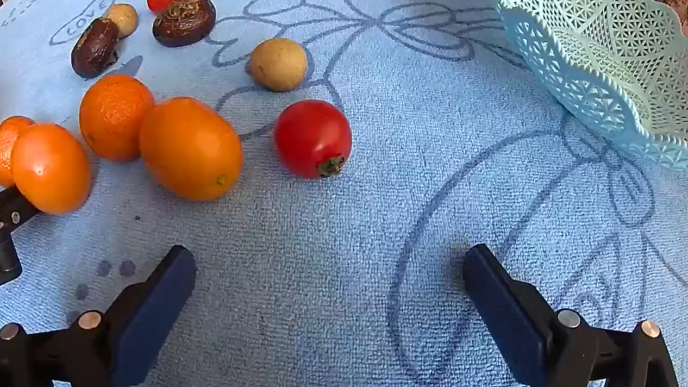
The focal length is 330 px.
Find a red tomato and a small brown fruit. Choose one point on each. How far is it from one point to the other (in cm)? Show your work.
Red tomato: at (313, 135), depth ≈ 11.5 cm
Small brown fruit: at (276, 66), depth ≈ 14.4 cm
Gap in the image plane ≈ 3.7 cm
Depth gap = 14.4 − 11.5 = 2.9 cm
Distance = √(gap in the image plane² + depth gap²) = √(3.7² + 2.9²) = 4.7 cm
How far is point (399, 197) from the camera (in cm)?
12.3
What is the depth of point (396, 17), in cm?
19.2
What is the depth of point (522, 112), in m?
0.148
